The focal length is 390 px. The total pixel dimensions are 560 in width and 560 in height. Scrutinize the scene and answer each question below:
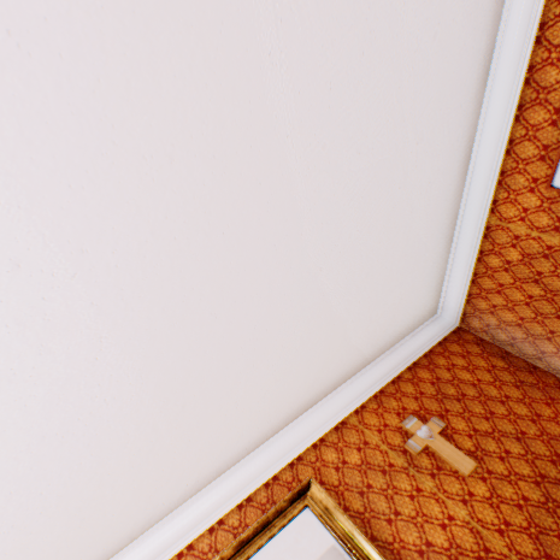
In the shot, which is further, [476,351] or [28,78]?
[476,351]

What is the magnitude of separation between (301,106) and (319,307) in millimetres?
1490

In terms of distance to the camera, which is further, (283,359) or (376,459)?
(376,459)

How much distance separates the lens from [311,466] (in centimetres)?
326

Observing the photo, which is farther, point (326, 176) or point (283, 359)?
point (283, 359)

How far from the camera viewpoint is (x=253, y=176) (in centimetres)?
212

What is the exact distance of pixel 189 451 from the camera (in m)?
2.75

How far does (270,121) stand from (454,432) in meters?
3.04

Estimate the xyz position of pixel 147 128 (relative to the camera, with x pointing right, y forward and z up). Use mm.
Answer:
(-579, 1660, 658)

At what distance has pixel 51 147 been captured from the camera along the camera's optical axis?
57.3 inches

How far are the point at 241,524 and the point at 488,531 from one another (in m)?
1.79

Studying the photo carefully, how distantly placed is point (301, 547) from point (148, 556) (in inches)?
43.8

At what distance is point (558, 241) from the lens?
11.1 ft

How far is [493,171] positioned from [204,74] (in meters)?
2.85

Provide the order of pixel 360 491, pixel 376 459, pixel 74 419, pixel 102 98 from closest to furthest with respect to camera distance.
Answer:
pixel 102 98
pixel 74 419
pixel 360 491
pixel 376 459

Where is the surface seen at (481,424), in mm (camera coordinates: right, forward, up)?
(1782, 3502, -1291)

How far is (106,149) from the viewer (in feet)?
5.21

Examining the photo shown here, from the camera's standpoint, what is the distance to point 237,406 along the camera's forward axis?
114 inches

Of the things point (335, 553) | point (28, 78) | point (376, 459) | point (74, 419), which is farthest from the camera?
point (376, 459)

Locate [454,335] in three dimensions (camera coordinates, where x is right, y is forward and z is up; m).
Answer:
(1.95, 4.43, -0.63)

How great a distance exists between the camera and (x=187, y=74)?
1.68 meters

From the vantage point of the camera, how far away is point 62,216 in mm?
1577

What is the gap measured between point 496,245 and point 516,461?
6.30ft
